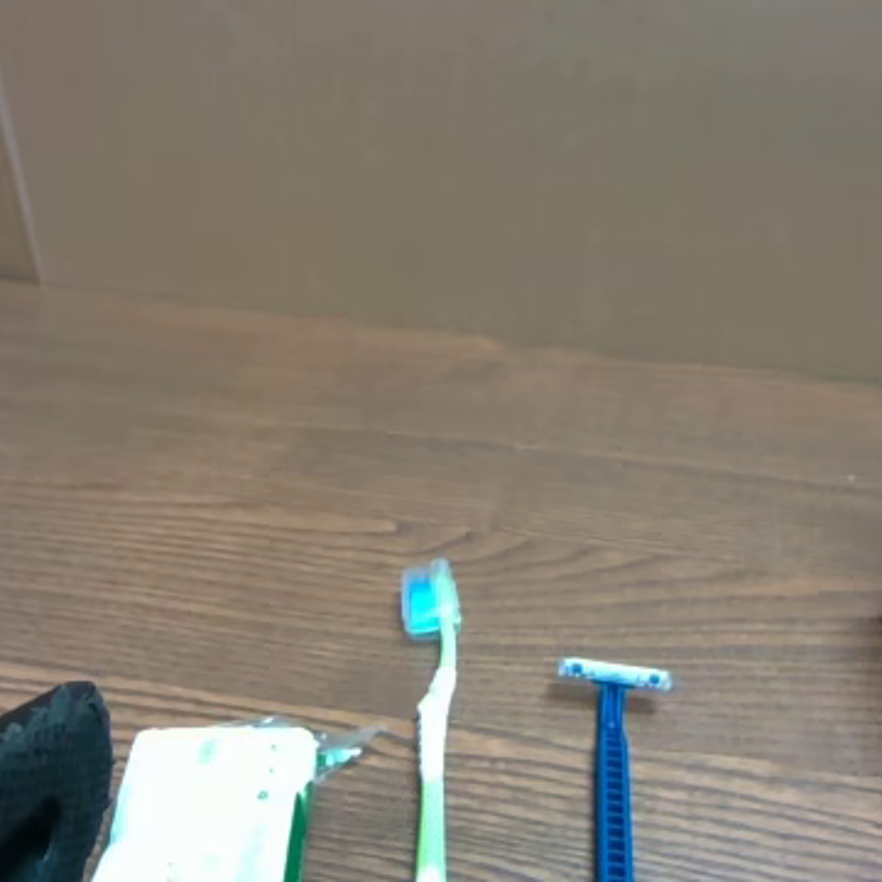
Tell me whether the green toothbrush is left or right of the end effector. left
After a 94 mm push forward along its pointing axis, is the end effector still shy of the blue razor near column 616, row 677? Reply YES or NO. YES.
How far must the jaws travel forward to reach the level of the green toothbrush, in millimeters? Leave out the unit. 206
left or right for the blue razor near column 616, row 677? right
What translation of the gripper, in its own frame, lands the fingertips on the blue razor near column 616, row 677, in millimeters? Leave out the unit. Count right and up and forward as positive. 43, -146, 168
